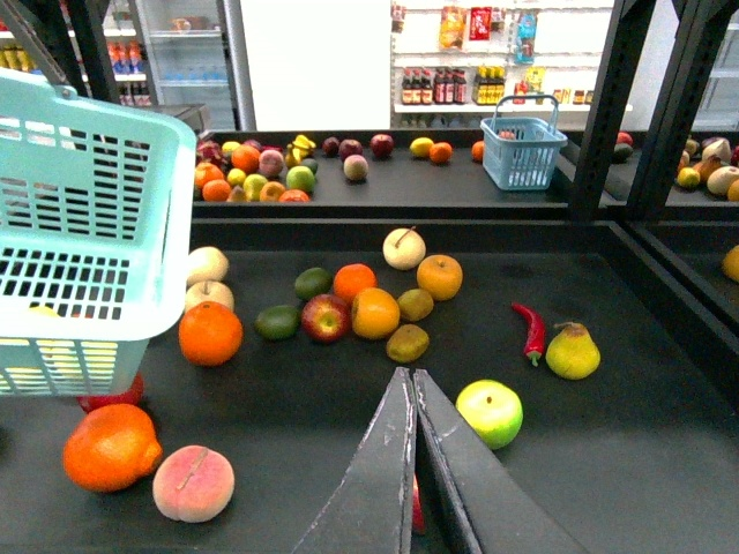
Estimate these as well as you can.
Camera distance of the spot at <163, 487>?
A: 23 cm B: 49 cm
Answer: B
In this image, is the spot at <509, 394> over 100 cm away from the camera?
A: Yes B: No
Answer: B
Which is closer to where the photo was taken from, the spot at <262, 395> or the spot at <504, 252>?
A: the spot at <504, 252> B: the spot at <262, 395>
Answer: B
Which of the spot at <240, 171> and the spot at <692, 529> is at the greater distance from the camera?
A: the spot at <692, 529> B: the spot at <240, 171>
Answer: B
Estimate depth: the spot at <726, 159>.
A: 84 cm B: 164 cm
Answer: B
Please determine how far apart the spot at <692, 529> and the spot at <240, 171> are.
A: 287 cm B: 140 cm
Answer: B
